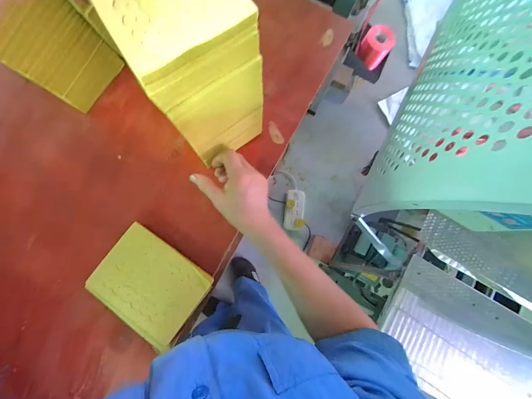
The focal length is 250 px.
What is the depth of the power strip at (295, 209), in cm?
133.0
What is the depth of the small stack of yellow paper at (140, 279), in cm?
40.9
